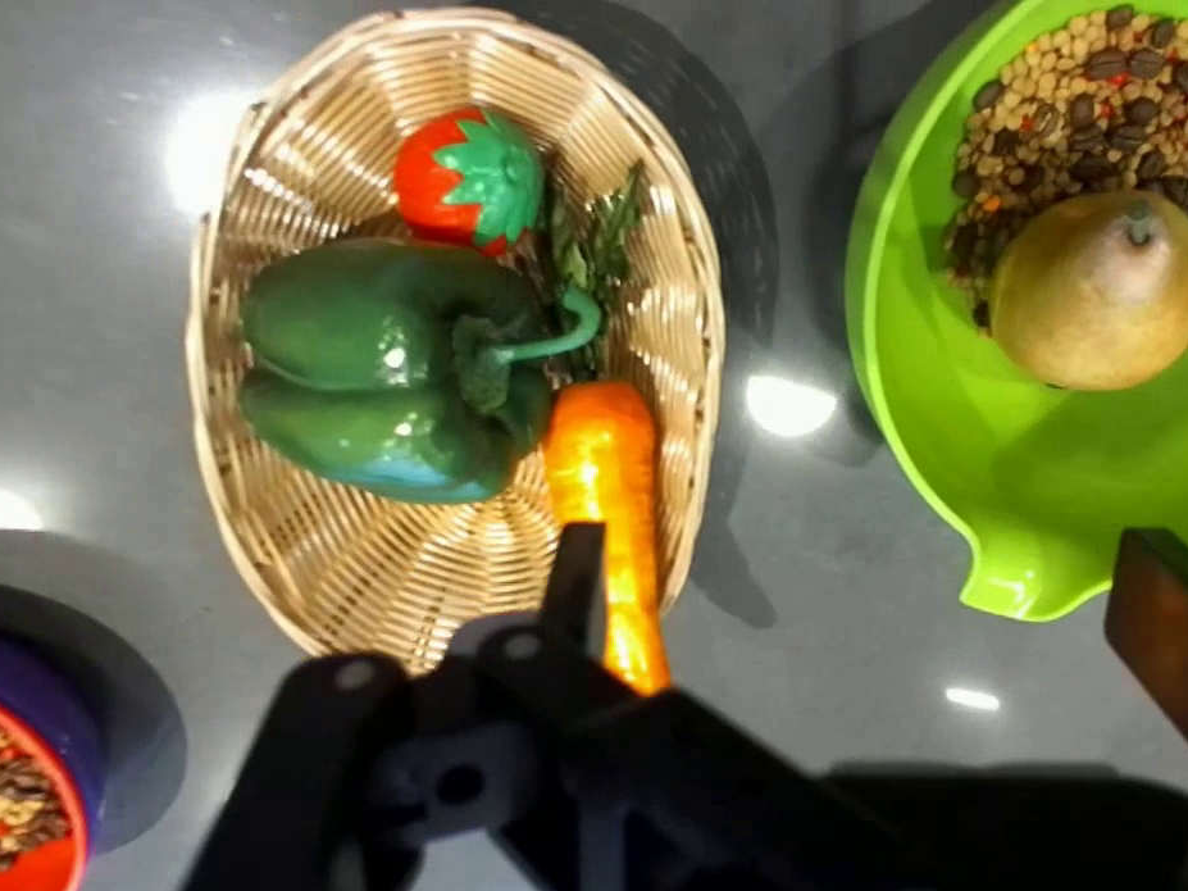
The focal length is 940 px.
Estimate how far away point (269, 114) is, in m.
0.26
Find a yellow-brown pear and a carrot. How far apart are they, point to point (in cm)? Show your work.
Yellow-brown pear: pixel (1105, 301), depth ≈ 26.6 cm
Carrot: pixel (614, 487), depth ≈ 29.8 cm
Offset in the image plane ≈ 15.1 cm
Depth offset = 29.8 - 26.6 = 3.2 cm
Distance = sqrt(offset in the image plane^2 + depth offset^2) = sqrt(15.1^2 + 3.2^2) = 15.4 cm
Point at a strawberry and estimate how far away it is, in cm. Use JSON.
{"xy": [447, 181], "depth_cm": 27.2}
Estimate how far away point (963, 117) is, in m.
0.30
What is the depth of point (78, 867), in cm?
34.9
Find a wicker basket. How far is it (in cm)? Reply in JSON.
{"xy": [206, 335], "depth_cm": 27.4}
